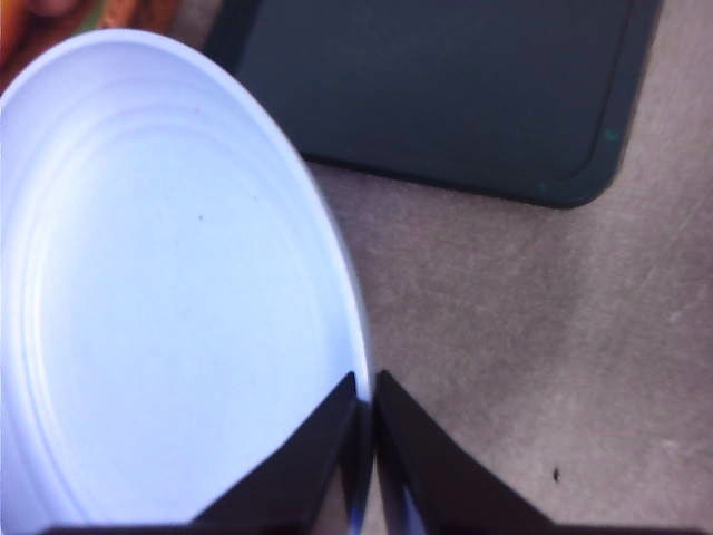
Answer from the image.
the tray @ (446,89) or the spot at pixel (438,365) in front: The spot at pixel (438,365).
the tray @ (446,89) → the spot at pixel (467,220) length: 0.081 metres.
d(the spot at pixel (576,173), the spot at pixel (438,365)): 0.120 metres.
